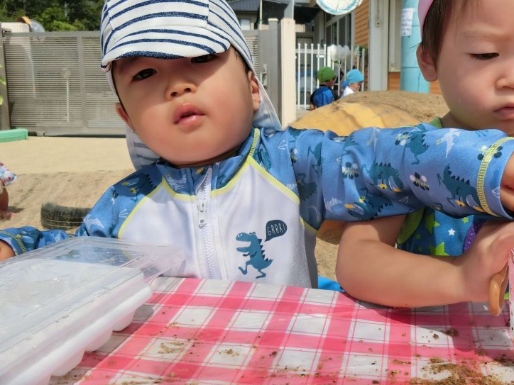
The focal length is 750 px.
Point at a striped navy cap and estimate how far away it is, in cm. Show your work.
Position in the image: (169, 20)
Opposite edges: (101, 20), (237, 20)
Apparent size = 237 − 101 = 136 px
Actual size ≈ 14.7 cm
Depth = focal length × actual size / apparent size = 750 × 14.7 / 136 = 81.1 cm
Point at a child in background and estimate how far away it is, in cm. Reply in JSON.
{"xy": [482, 88], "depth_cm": 75.3}
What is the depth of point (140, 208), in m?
0.849
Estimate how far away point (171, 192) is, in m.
0.856
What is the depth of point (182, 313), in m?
0.660
